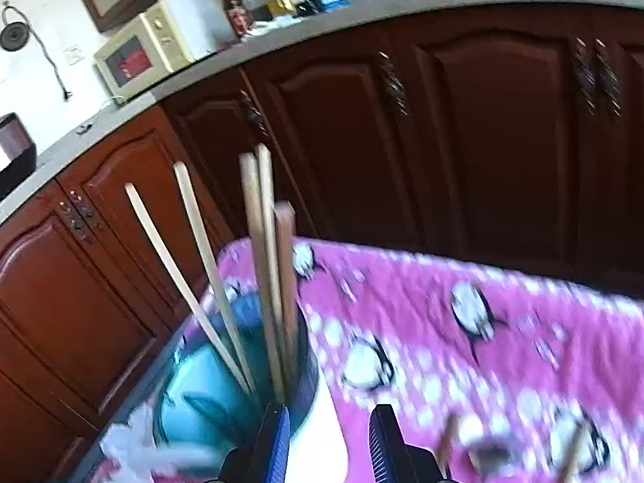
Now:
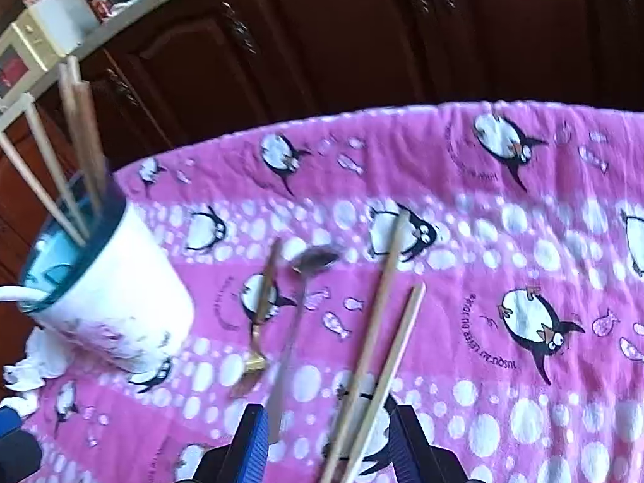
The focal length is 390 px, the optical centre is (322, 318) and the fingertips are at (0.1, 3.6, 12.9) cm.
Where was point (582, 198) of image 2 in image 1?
out of view
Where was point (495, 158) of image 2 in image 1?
out of view
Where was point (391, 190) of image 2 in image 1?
[580, 394]
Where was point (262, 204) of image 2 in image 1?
[441, 361]
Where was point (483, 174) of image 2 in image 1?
out of view
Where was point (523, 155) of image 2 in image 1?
out of view
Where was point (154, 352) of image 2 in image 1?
out of view
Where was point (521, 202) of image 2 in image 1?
out of view
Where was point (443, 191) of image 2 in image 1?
[627, 411]
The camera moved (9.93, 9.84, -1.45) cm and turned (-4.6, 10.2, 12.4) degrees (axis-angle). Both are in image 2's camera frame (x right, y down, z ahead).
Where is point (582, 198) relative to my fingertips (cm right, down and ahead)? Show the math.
In image 1: out of view, so can't triangulate
Depth by eye ≈ 21.7 cm
Right of the camera ≈ 18.0 cm
Down from the camera ≈ -8.3 cm
Offset = (right, down, depth) − fingertips = (18.0, -8.3, 21.7) − (0.1, 3.6, 12.9) = (17.9, -11.9, 8.8) cm
Between the fingers? no
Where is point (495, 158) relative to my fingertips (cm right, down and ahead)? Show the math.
In image 1: out of view, so can't triangulate
Depth by eye ≈ 24.5 cm
Right of the camera ≈ 12.6 cm
Down from the camera ≈ -11.6 cm
Offset = (right, down, depth) − fingertips = (12.6, -11.6, 24.5) − (0.1, 3.6, 12.9) = (12.5, -15.2, 11.6) cm
Between the fingers? no
